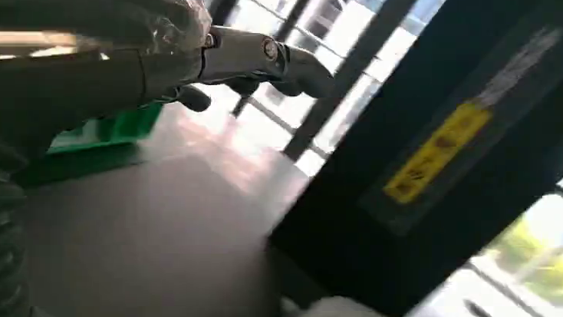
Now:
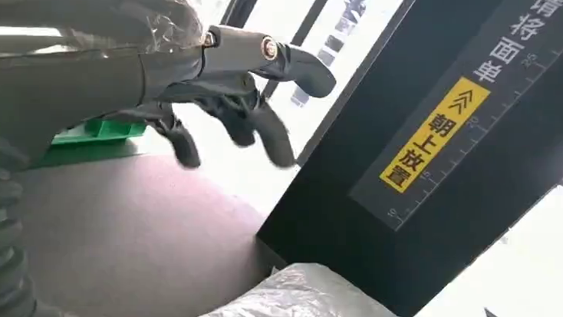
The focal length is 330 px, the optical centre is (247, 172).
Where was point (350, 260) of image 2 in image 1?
[356, 263]
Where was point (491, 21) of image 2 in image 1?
[494, 52]
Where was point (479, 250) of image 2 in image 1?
[473, 256]
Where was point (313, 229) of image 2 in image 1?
[321, 233]
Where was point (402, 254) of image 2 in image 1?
[404, 258]
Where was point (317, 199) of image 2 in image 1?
[326, 207]
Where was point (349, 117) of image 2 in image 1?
[359, 132]
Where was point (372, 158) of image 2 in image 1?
[379, 171]
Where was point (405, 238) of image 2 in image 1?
[407, 244]
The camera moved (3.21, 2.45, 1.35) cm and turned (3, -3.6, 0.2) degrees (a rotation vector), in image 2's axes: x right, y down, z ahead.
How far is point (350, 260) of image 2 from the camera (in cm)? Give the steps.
In image 1: (356, 263)
Lens distortion: small
With the camera's turn undone = (356, 263) rotated by (-3, 3.6, -0.2) degrees = (382, 284)
Parallax in x = 382 − 350 = 32 px
Pixels from centre = 382 − 247 = 135 px
Depth = (focal length × move right − pixels from centre × move ahead) ÷ parallax = (330 × 3.21 − 135 × 1.35) ÷ 32 = (1059.3 − 182.25) ÷ 32 = 877.05 ÷ 32 = 27.4 cm
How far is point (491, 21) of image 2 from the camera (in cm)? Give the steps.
In image 1: (494, 52)
Lens distortion: small
With the camera's turn undone = (494, 52) rotated by (-3, 3.6, -0.2) degrees = (523, 65)
Parallax in y = 65 − 21 = 44 px
Pixels from centre = 65 − 172 = -107 px
Depth = (focal length × move down − pixels from centre × move ahead) ÷ parallax = (330 × 2.45 − (-107) × 1.35) ÷ 44 = (808.5 − (-144.45)) ÷ 44 = 952.95 ÷ 44 = 21.7 cm
